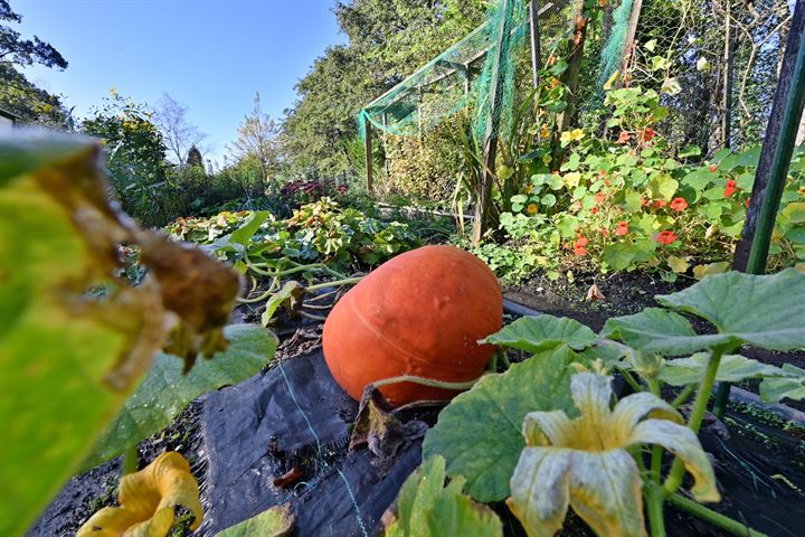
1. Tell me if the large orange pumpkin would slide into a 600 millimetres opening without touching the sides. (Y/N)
Y
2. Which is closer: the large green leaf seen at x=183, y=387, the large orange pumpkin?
The large green leaf
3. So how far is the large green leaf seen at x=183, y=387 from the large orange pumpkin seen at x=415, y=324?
392 millimetres
